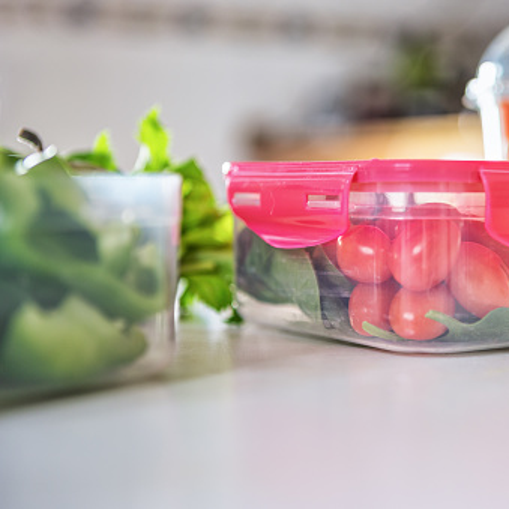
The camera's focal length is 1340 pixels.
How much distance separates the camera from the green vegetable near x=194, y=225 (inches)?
25.6
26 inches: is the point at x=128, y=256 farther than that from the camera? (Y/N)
N
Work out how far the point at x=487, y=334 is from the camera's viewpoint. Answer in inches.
21.7
